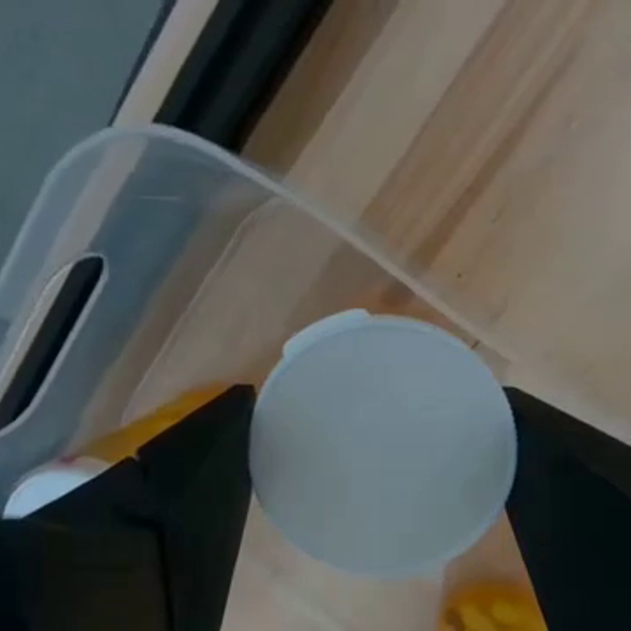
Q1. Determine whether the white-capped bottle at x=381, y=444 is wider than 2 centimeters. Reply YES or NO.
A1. YES

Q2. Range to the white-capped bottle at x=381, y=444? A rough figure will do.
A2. 9 centimeters

